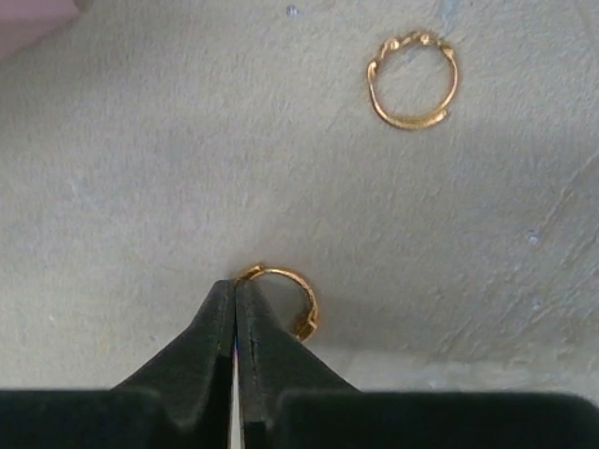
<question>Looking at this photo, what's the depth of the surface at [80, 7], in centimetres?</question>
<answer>About 12.5 cm</answer>
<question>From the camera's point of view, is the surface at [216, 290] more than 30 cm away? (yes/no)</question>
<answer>No</answer>
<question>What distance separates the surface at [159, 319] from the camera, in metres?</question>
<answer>About 0.155 m</answer>
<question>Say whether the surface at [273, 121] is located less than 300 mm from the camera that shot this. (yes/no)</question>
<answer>Yes</answer>
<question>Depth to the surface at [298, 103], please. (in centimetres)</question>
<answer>About 13.3 cm</answer>
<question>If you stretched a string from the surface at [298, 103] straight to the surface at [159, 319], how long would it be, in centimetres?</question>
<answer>About 7.1 cm</answer>
